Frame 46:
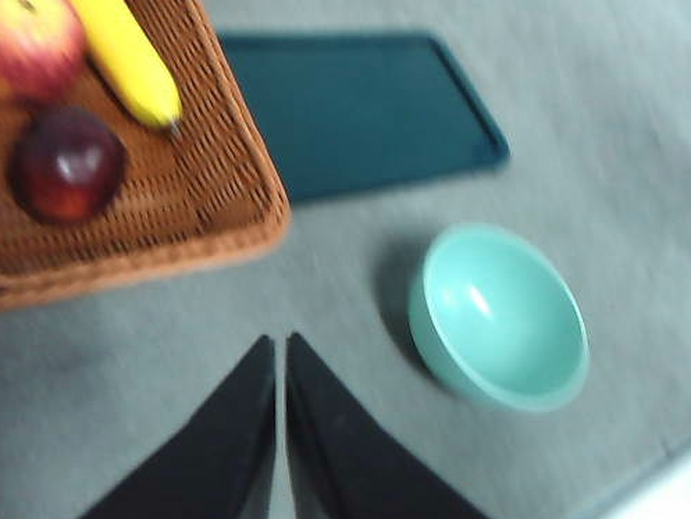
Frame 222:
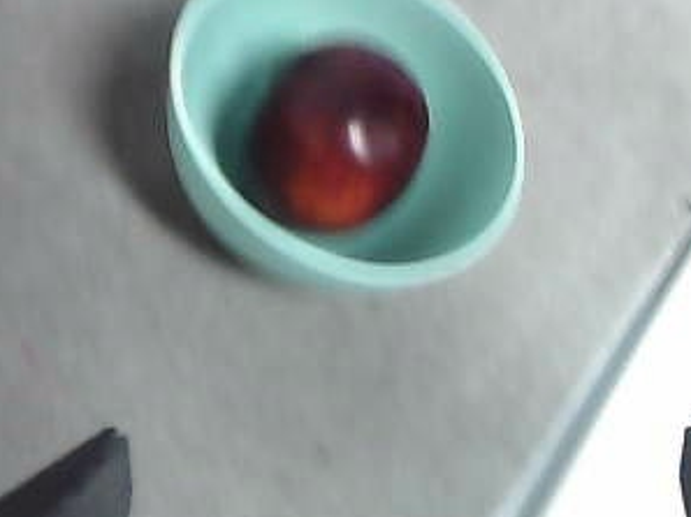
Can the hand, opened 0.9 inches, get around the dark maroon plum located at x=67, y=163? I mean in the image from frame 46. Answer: No.
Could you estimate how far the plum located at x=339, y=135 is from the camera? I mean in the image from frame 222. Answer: It's roughly 13.1 inches from the lens.
